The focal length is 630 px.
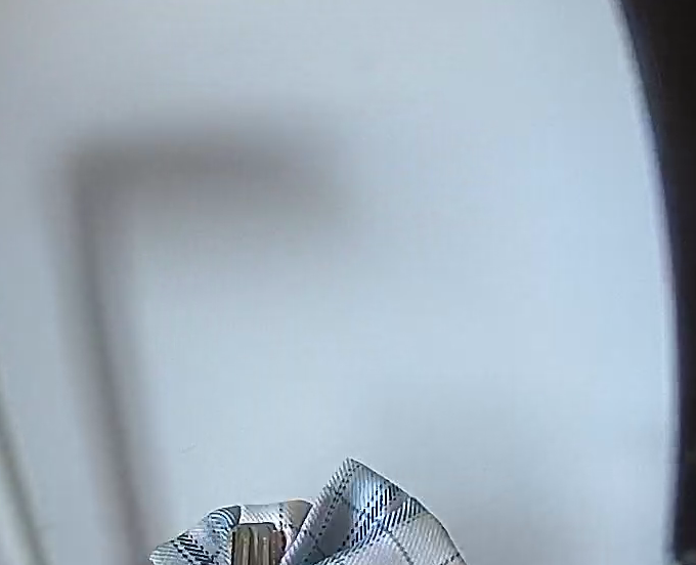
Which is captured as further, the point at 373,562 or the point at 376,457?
the point at 376,457

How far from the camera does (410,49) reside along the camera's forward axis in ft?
1.178

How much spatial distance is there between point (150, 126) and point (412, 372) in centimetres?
22.0

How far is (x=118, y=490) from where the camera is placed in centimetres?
38.8

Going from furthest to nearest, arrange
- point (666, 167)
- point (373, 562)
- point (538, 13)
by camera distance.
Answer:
point (538, 13) → point (666, 167) → point (373, 562)

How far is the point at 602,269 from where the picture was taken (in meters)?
0.349

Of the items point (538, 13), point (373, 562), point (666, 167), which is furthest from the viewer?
point (538, 13)

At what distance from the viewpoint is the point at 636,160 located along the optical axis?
13.57 inches

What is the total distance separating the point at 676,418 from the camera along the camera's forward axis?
9.71 inches

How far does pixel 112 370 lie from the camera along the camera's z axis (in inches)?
15.20

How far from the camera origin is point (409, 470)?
1.202 feet

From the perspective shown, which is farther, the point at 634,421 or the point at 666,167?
the point at 634,421

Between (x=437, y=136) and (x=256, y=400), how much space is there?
19.2 cm

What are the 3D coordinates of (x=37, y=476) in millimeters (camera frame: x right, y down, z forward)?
(-221, 130, 396)

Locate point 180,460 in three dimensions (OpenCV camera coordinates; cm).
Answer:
(-10.7, 11.2, 38.3)

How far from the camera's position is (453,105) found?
0.357m

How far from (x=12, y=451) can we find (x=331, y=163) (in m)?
0.254

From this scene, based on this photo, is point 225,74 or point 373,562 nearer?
point 373,562

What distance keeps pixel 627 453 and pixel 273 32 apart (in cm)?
32.8

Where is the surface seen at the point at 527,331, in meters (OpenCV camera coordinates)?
(0.103, 0.024, 0.356)

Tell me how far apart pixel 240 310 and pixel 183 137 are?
11.4 centimetres

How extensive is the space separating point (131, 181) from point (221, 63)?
0.093m

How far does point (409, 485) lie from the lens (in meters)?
0.366
